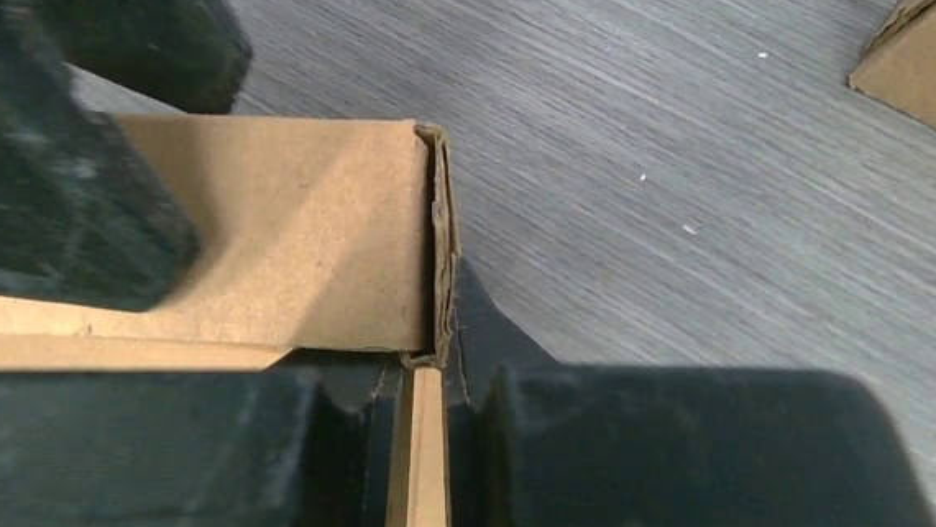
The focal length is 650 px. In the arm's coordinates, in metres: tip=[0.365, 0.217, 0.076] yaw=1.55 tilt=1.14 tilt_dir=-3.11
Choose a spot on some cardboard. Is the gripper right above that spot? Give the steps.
Cardboard: pixel (908, 71)
Spot straight below the gripper: (427, 267)
Error right in the image ≈ 0.137 m
Error up in the image ≈ 0.061 m
Image right, in the arm's axes = (cos(yaw), sin(yaw)) = (cos(1.55), sin(1.55)) = (0.021, 1.000)
Image up, in the arm's axes = (-sin(yaw), cos(yaw)) = (-1.000, 0.021)
Move = error right × image right + error up × image up = 0.137 × (0.021, 1.000) + 0.061 × (-1.000, 0.021) = (-0.058, 0.138) m
New position = tip + move = (0.365, 0.217) + (-0.058, 0.138) = (0.307, 0.355) m
Distance to move = √((-0.058)² + 0.138²) = 0.150 m
Lined up (within 0.02 m)? 0.150 ≥ 0.02, so no
